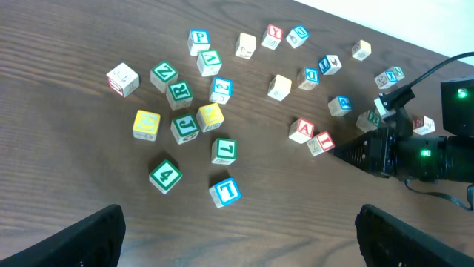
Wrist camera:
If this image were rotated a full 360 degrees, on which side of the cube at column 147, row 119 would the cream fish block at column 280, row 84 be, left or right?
right
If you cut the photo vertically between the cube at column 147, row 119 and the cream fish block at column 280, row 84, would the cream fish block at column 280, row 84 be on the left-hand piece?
no
